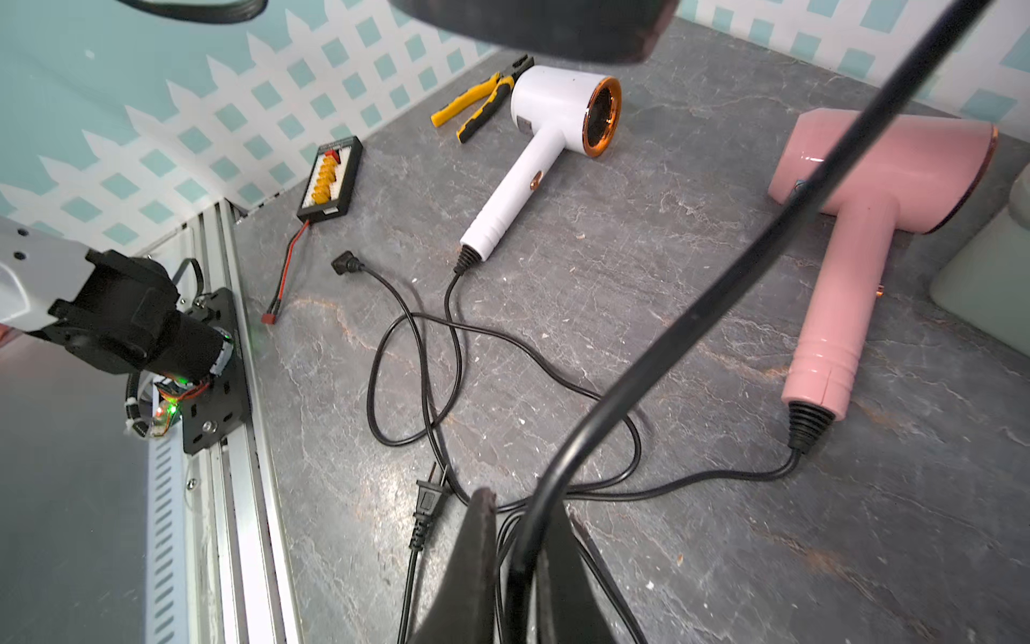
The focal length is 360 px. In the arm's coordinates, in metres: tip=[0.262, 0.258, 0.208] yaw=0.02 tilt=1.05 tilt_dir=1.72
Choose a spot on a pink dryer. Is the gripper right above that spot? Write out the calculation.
Pink dryer: pixel (891, 167)
Where the gripper would land: (570, 546)
Error right in the picture ≈ 0.258 m
Error up in the picture ≈ 0.219 m
Picture right, in the arm's axes = (cos(yaw), sin(yaw)) = (cos(0.02), sin(0.02)) = (1.000, 0.020)
Picture up, in the arm's axes = (-sin(yaw), cos(yaw)) = (-0.020, 1.000)
Move = error right * picture right + error up * picture up = 0.258 * (1.000, 0.020) + 0.219 * (-0.020, 1.000) = (0.254, 0.224) m
New position = tip + move = (0.262, 0.258) + (0.254, 0.224) = (0.516, 0.482) m
Length of the move = sqrt(0.254^2 + 0.224^2) = 0.339 m
Lined up (within 0.02 m)? 0.339 >= 0.02, so no
